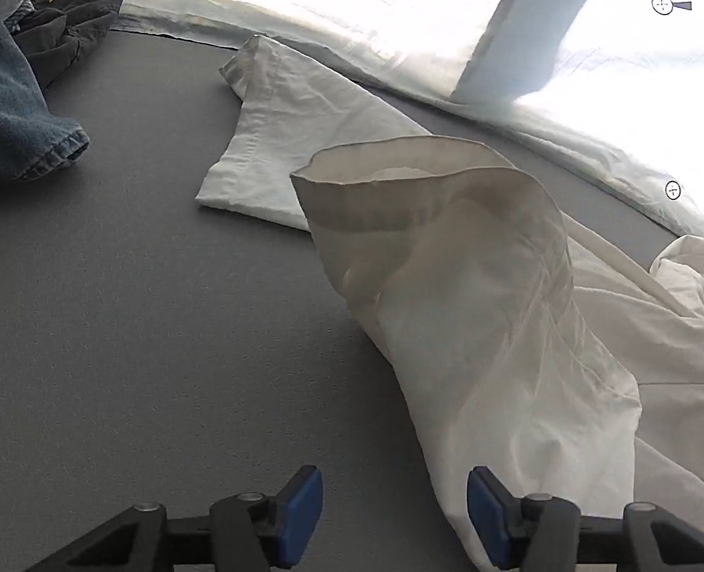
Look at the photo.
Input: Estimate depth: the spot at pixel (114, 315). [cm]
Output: 25.6 centimeters
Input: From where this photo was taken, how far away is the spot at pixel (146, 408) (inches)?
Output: 8.9 inches
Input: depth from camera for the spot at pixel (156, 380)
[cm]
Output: 23.7 centimeters
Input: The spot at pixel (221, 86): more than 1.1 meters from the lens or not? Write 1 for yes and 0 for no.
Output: 0
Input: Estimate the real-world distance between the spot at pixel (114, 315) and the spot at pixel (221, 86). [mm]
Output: 316 millimeters
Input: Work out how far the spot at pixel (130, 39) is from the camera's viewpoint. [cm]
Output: 51.9 centimeters
